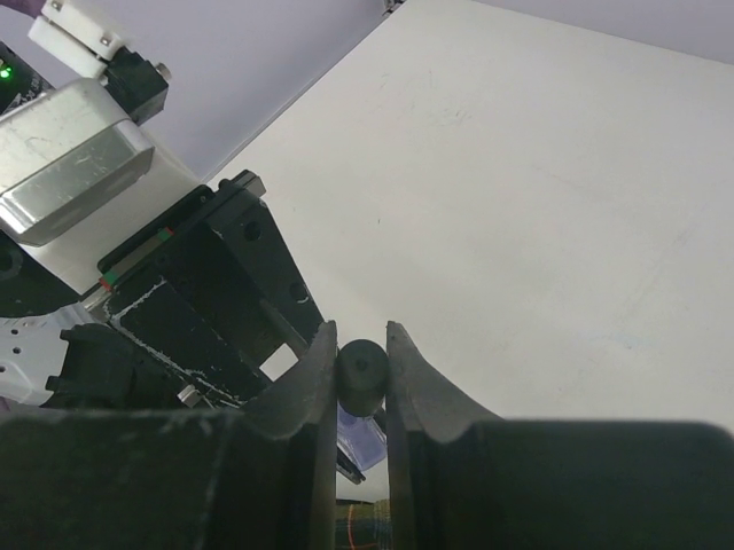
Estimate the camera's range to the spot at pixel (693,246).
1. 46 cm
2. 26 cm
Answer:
1
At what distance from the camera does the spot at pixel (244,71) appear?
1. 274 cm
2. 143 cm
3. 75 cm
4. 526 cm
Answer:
3
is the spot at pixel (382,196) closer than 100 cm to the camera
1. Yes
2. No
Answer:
1
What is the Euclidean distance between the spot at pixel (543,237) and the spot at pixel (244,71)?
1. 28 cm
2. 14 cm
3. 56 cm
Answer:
3
